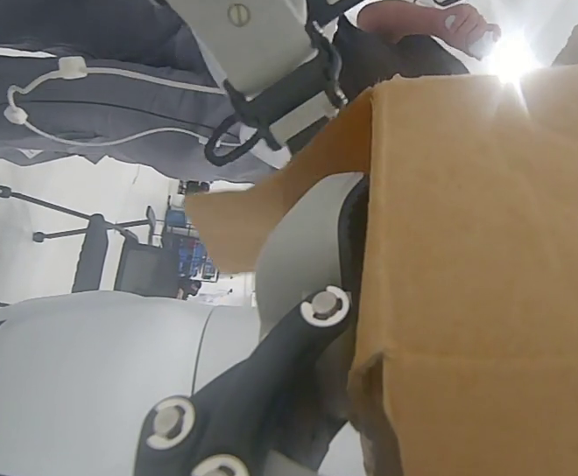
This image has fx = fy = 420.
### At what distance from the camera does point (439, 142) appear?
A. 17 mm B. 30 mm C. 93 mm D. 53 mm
C

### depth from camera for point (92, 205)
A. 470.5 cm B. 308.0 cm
B

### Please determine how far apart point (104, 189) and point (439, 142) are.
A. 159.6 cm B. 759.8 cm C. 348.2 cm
C

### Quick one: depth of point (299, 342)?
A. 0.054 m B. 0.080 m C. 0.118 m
B

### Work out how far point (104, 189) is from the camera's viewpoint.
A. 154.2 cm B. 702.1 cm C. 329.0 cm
C

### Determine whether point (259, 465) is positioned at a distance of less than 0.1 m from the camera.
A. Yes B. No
A

